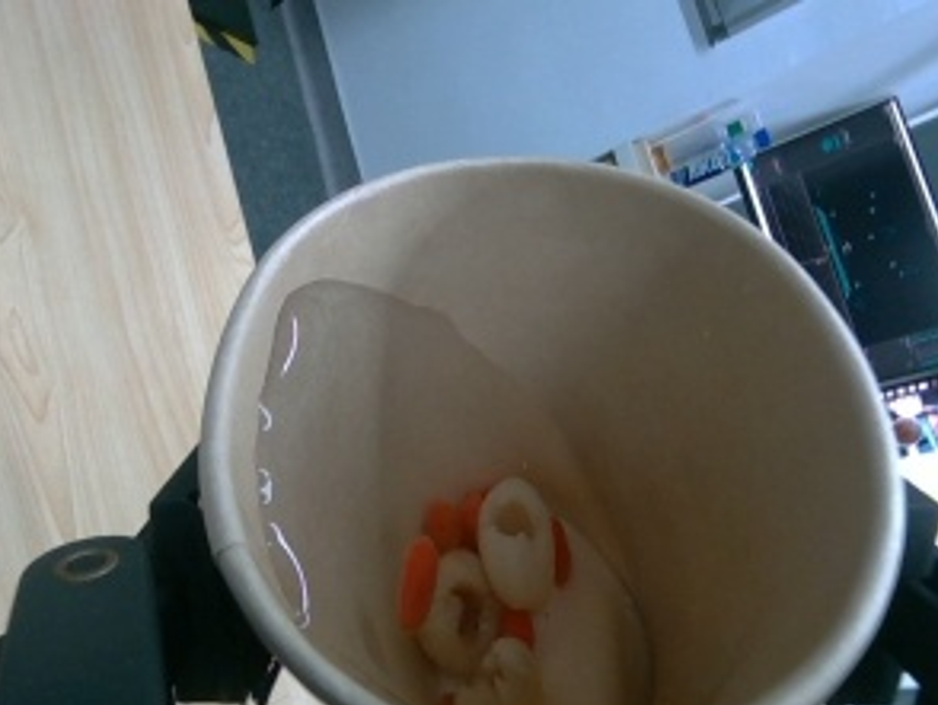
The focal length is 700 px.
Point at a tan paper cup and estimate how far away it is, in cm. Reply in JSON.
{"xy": [531, 320], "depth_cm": 12.3}
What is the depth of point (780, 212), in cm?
164.9
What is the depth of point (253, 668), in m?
0.076
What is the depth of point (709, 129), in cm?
139.2
